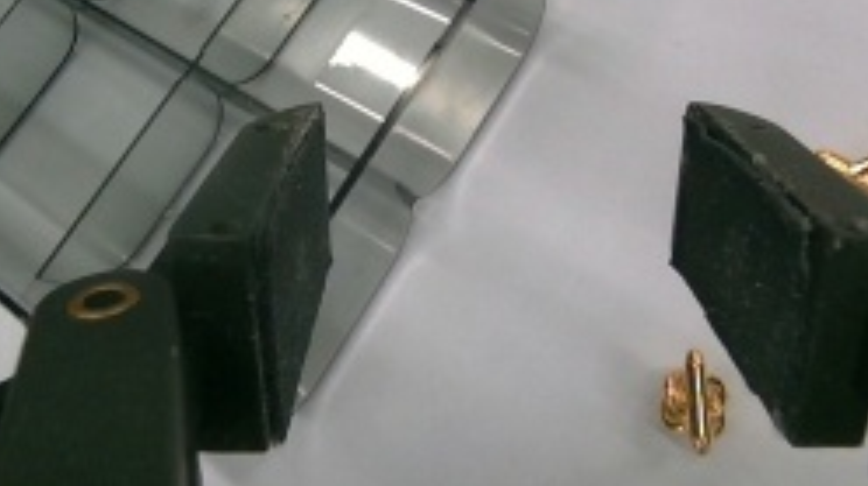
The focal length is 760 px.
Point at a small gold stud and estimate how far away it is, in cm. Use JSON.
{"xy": [691, 389], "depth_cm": 15.1}
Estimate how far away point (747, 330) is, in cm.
8.0
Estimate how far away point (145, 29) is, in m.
0.22
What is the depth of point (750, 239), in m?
0.08
